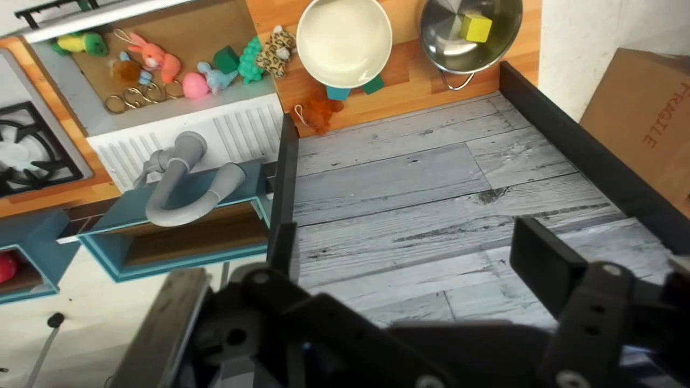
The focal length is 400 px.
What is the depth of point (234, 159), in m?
0.668
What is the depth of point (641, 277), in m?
0.313
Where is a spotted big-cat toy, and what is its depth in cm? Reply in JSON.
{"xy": [275, 52], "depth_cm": 53.8}
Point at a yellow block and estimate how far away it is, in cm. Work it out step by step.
Position in the image: (475, 27)
Opposite edges: (462, 23), (489, 31)
Span in pixels = √((489 − 462)² + (31 − 23)²) = 28 px
Real span ≈ 3.9 cm
Distance from the camera = focal length × real span ÷ span in pixels = 400 × 3.9 ÷ 28 = 55.7 cm
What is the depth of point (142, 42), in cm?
62.7
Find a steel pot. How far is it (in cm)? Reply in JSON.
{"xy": [469, 59], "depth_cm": 55.2}
